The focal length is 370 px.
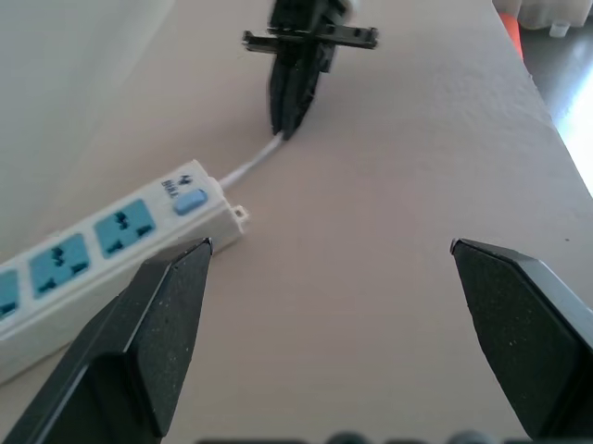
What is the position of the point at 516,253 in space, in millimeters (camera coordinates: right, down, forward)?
(50, 7, 82)

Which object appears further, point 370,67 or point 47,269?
point 370,67

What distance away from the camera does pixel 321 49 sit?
285 mm

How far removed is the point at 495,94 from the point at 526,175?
0.09m

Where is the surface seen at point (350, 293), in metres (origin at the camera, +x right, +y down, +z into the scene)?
(0.032, 0.042, 0.216)

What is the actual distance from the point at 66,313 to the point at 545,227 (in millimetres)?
295

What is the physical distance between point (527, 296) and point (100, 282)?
22.3 centimetres

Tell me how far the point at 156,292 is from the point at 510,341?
0.07m

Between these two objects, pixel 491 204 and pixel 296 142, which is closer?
pixel 491 204

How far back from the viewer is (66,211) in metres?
0.31

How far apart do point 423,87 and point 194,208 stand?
227 millimetres

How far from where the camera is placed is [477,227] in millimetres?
228

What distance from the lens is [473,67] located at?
0.33 m

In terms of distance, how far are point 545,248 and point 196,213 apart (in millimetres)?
210

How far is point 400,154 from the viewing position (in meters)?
0.28

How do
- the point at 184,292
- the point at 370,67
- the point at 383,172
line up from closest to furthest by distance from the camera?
the point at 184,292
the point at 383,172
the point at 370,67

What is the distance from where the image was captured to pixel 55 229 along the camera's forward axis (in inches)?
11.68

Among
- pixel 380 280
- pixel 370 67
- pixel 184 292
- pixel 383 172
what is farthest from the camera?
pixel 370 67

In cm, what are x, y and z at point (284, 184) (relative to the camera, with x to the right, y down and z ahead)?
(-0.9, -3.0, 28.1)

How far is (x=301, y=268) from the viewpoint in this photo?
0.765 feet

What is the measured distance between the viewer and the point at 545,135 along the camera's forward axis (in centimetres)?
26.3

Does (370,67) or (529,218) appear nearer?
(529,218)

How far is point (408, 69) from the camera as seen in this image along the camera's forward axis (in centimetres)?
34.2
